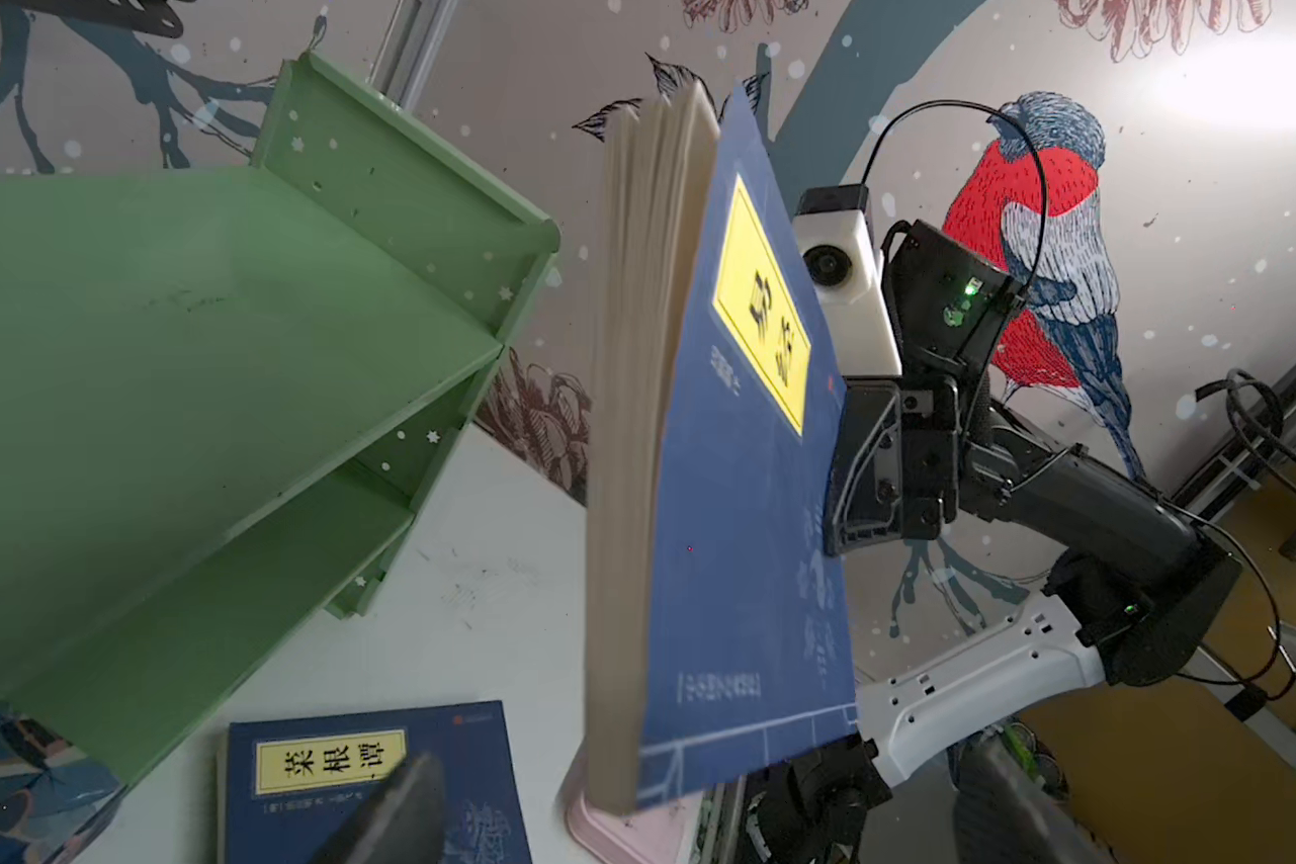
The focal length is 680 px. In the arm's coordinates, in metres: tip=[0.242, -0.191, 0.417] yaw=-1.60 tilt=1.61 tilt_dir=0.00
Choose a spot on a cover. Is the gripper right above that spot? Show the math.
Cover: pixel (751, 683)
Spot straight below the gripper: (691, 783)
Gap right in the picture ≈ 0.017 m
Gap up in the picture ≈ 0.031 m
Picture right, in the arm's axes = (cos(yaw), sin(yaw)) = (cos(-1.60), sin(-1.60)) = (-0.029, -1.000)
Picture up, in the arm's axes = (-sin(yaw), cos(yaw)) = (1.000, -0.029)
Move = gap right × picture right + gap up × picture up = 0.017 × (-0.029, -1.000) + 0.031 × (1.000, -0.029) = (0.031, -0.018) m
New position = tip + move = (0.242, -0.191) + (0.031, -0.018) = (0.273, -0.209) m
Length of the move = √(0.031² + (-0.018)²) = 0.036 m
Lined up (within 0.02 m)? 0.036 ≥ 0.02, so no
